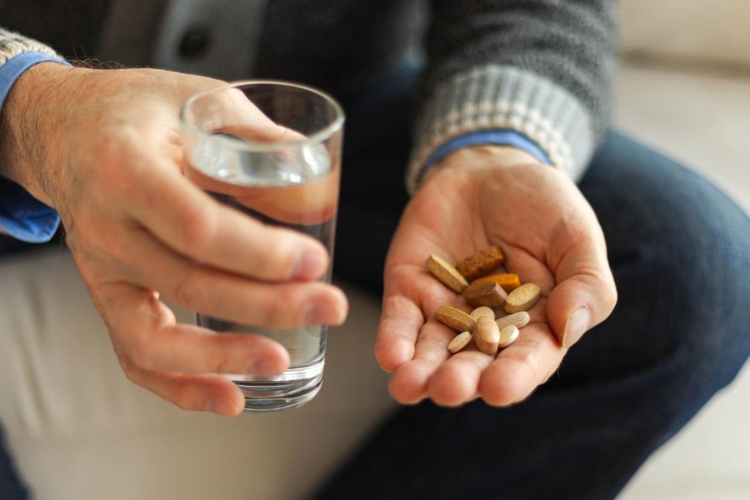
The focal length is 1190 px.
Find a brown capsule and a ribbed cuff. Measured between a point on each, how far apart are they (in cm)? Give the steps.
Brown capsule: at (480, 262), depth ~ 54.2 cm
Ribbed cuff: at (504, 113), depth ~ 62.2 cm
Difference across the image ~ 7.9 cm
Depth difference = 62.2 - 54.2 = 8.0 cm
Distance = sqrt(difference across the image**2 + depth difference**2) = sqrt(7.9**2 + 8.0**2) = 11.2 cm
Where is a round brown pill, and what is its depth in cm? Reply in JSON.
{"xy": [484, 294], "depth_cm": 52.1}
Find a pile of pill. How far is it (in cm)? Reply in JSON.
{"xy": [483, 301], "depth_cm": 52.4}
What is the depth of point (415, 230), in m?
0.56
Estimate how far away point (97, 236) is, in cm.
44.0
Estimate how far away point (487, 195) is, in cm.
57.1
